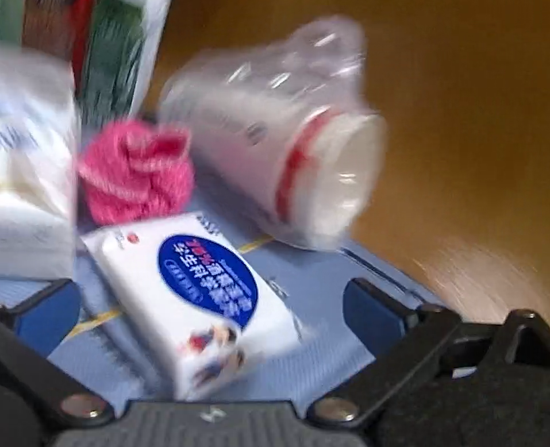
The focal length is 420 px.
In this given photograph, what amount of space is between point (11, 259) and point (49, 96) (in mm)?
74

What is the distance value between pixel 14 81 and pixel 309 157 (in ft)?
0.497

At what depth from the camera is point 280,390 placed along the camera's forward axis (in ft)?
0.569

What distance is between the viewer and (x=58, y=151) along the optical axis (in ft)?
0.522

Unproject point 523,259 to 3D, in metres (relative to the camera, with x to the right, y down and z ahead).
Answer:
(0.193, 0.032, 0.290)

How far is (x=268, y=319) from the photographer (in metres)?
0.181

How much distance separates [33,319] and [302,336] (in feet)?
0.435

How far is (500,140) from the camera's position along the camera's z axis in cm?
28.2

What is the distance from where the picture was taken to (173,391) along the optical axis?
6.04 inches

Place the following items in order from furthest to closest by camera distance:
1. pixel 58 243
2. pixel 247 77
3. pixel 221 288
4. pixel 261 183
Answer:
pixel 247 77 → pixel 261 183 → pixel 221 288 → pixel 58 243

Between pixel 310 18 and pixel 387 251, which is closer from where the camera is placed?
pixel 387 251

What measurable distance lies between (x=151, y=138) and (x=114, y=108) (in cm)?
11.0

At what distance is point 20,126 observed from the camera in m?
0.154

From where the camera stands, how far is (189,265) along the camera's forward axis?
18.6 centimetres

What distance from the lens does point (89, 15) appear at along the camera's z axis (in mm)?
264

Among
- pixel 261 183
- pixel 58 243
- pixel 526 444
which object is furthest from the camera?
pixel 261 183

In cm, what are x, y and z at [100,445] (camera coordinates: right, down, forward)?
(-2.2, 3.0, 4.8)

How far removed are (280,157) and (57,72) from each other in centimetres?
12.5

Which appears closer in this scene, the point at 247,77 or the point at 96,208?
the point at 96,208

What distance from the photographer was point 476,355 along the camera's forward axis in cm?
8.4

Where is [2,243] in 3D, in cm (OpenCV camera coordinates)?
(-11.1, 1.1, 15.0)

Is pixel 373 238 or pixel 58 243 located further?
pixel 373 238

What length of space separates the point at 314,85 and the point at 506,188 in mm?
165
